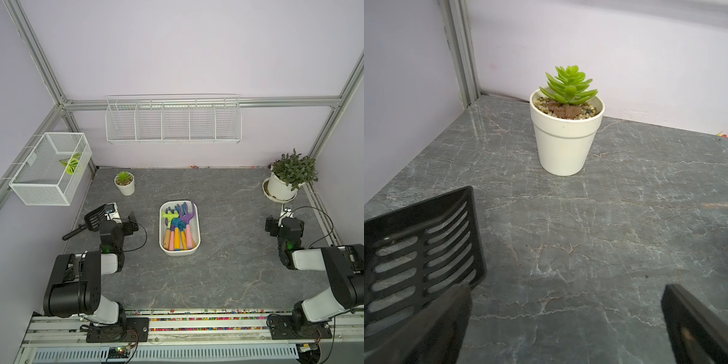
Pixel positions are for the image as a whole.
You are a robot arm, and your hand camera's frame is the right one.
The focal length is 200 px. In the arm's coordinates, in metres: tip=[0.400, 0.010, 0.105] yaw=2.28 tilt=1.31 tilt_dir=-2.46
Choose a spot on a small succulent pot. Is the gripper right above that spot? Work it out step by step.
Small succulent pot: at (565, 141)
Going straight down, the gripper lands at: (551, 346)
Offset right in the image ~ 0.007 m
Offset up in the image ~ 0.172 m
Image right, in the arm's axes = (cos(yaw), sin(yaw)) = (cos(2.28), sin(2.28)) = (-0.651, 0.759)
Image up, in the arm's axes = (-sin(yaw), cos(yaw)) = (-0.759, -0.651)
Move = offset right * image right + offset up * image up = 0.007 * (-0.651, 0.759) + 0.172 * (-0.759, -0.651) = (-0.135, -0.107) m
New position = tip + move = (0.400, 0.010) + (-0.135, -0.107) = (0.265, -0.097) m
Distance to move = sqrt((-0.135)**2 + (-0.107)**2) = 0.172 m
Lined up (within 0.02 m)? 0.172 >= 0.02, so no
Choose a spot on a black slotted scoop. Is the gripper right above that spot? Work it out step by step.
Black slotted scoop: at (404, 270)
Going straight down, the gripper lands at: (551, 346)
Offset right in the image ~ -0.134 m
Offset up in the image ~ 0.048 m
Image right, in the arm's axes = (cos(yaw), sin(yaw)) = (cos(2.28), sin(2.28)) = (-0.651, 0.759)
Image up, in the arm's axes = (-sin(yaw), cos(yaw)) = (-0.759, -0.651)
Move = offset right * image right + offset up * image up = -0.134 * (-0.651, 0.759) + 0.048 * (-0.759, -0.651) = (0.051, -0.133) m
New position = tip + move = (0.400, 0.010) + (0.051, -0.133) = (0.451, -0.123) m
Distance to move = sqrt(0.051**2 + (-0.133)**2) = 0.142 m
Lined up (within 0.02 m)? 0.142 >= 0.02, so no
